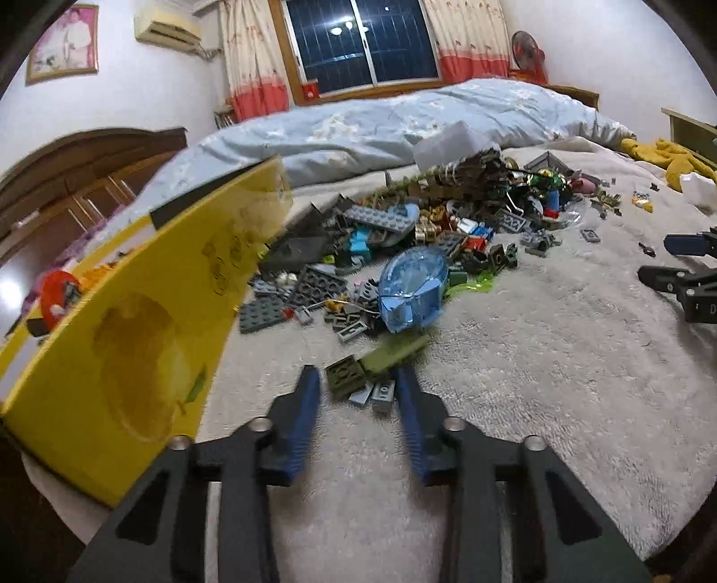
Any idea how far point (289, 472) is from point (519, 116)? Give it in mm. Just about 802 millimetres.
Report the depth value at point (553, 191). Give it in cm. Somewhere near 22.5 centimetres.
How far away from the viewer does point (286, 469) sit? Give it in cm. Around 6.5 centimetres.
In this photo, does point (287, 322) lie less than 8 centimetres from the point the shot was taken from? no
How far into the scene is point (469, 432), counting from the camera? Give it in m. Roughly 0.072 metres.
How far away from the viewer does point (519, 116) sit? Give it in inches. 19.6 inches from the camera.
